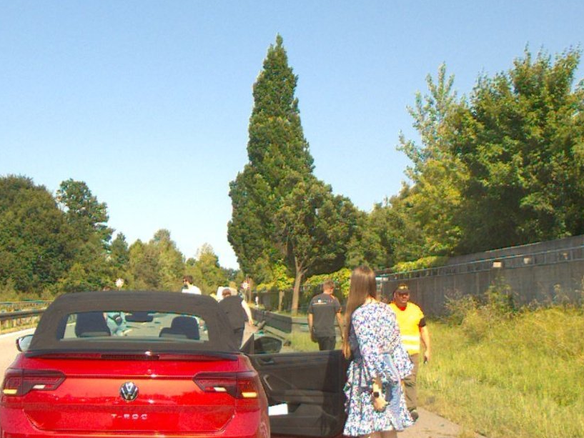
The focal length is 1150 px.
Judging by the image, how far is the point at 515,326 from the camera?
25040 mm

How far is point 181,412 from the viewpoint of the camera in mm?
6757

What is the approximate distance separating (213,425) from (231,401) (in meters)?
0.18

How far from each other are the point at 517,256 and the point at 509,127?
3.43 meters

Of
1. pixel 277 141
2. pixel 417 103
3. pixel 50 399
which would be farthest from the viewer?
pixel 277 141

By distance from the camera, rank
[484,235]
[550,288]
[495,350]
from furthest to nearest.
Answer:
1. [484,235]
2. [550,288]
3. [495,350]

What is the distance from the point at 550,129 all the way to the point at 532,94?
103 cm

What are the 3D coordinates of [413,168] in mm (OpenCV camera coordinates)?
(4634, -1821, 45276)

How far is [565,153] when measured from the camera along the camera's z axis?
3013cm

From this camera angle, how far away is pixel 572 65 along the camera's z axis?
30.6 m

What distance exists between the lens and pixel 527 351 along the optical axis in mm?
23151

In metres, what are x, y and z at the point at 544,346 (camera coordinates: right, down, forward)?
(4.85, 2.36, 22.80)

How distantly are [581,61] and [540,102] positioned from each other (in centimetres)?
139

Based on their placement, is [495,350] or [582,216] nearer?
[495,350]

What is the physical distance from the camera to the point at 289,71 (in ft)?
217

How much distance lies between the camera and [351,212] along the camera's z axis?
5324 cm

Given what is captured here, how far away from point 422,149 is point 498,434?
1271 inches

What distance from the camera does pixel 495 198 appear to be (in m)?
32.1

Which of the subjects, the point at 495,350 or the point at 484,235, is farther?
the point at 484,235

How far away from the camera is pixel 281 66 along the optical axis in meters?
65.9

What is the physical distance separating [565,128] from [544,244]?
3662 mm

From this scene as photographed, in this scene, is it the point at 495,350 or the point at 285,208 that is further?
the point at 285,208

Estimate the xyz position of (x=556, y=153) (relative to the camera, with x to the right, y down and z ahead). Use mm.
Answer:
(6742, -1577, 30559)
